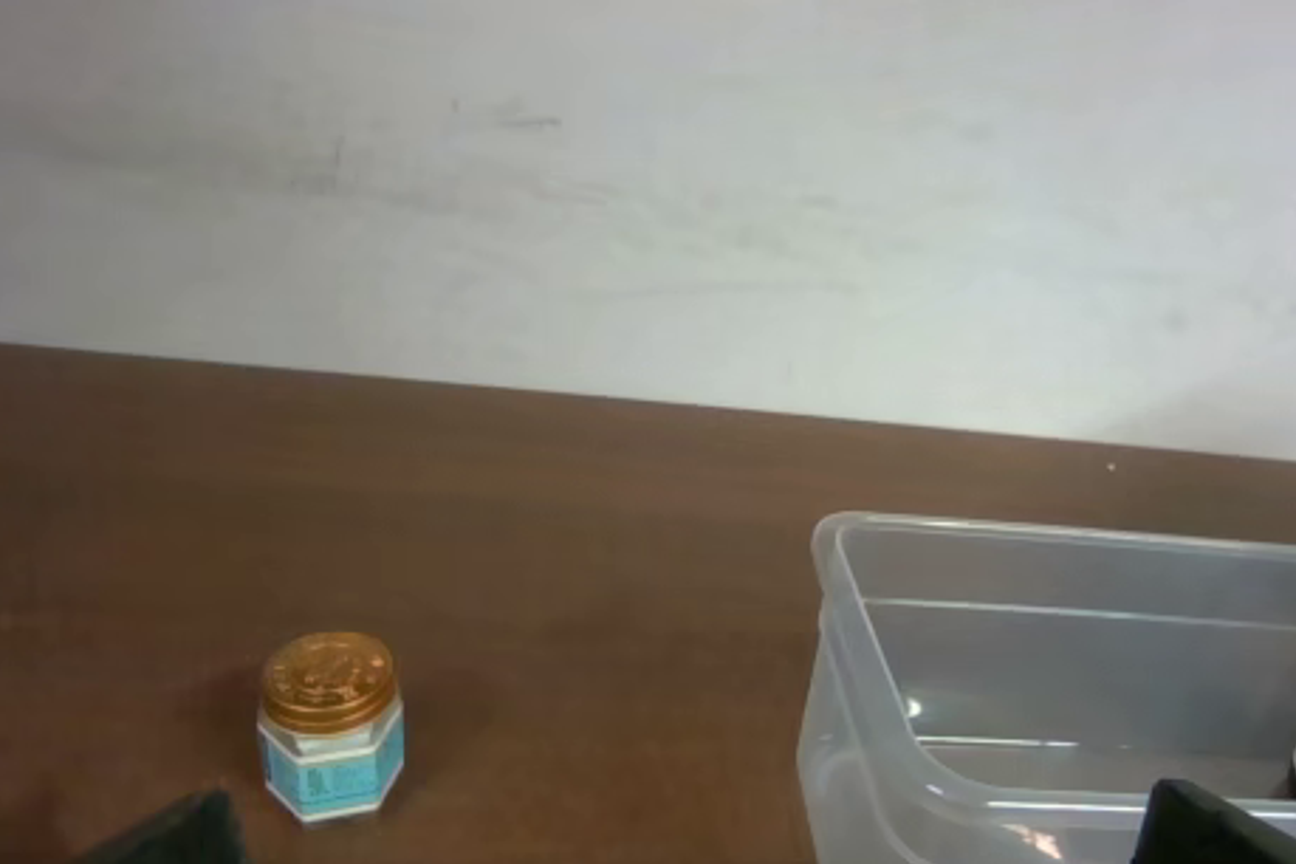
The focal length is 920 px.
> If the camera pans left, will the jar at (331, 704) drift toward the middle of the frame?
yes
> Which way should a virtual pan shift the view, left or right, so that the jar at (331, 704) drifts toward the centre?
left
